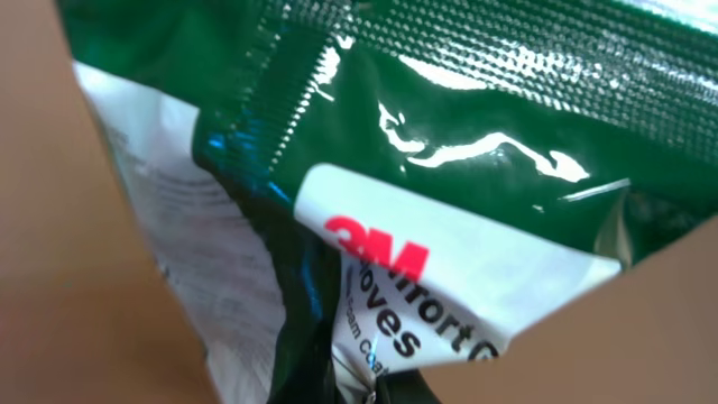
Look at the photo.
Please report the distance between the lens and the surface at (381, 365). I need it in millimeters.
67 mm
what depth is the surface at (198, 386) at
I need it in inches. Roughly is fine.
13 in
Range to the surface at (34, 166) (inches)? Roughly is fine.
10 in
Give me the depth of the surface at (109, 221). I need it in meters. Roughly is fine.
0.32 m
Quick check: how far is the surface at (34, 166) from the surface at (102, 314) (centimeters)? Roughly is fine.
15 cm
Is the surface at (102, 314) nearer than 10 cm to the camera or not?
No
